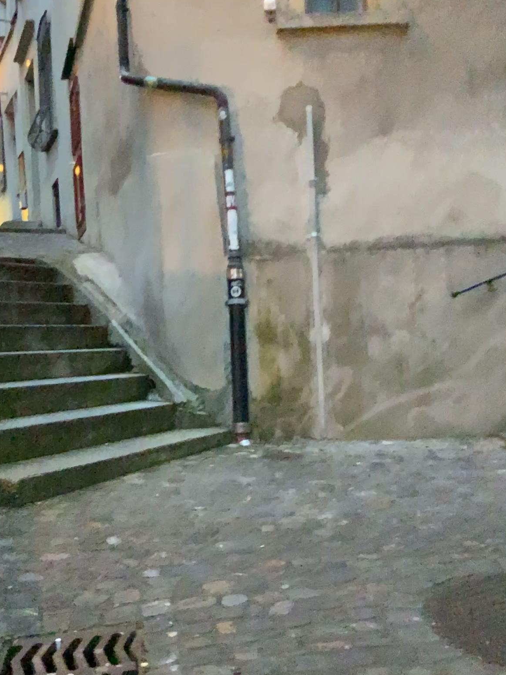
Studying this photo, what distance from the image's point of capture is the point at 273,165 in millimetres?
4839

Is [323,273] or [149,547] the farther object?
[323,273]

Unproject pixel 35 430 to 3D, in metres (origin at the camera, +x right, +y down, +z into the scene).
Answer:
(-1.17, 0.50, 3.67)

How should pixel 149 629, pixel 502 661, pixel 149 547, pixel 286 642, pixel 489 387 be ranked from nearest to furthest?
pixel 502 661 < pixel 286 642 < pixel 149 629 < pixel 149 547 < pixel 489 387

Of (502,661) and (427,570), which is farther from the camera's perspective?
(427,570)

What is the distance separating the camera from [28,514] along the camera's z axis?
294cm

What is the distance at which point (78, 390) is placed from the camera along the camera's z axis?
14.0 ft

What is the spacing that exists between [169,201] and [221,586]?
324cm

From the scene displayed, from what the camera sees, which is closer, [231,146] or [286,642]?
[286,642]

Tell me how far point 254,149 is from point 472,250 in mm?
1670

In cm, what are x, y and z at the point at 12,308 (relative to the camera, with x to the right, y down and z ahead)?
(-175, -20, 499)

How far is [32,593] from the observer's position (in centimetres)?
220

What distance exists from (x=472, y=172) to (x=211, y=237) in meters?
1.87

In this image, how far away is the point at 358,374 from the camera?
15.2 feet

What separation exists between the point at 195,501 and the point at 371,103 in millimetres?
3152

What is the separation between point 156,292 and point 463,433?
2.31 metres

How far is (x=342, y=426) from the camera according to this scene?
4588mm

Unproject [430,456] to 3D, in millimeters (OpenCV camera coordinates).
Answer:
(997, 667, 3838)

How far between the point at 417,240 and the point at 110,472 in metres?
2.60

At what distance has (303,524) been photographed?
2803 millimetres

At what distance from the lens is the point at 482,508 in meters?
2.88

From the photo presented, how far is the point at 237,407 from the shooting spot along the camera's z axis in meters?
4.61

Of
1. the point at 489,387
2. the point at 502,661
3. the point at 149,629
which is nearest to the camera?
the point at 502,661
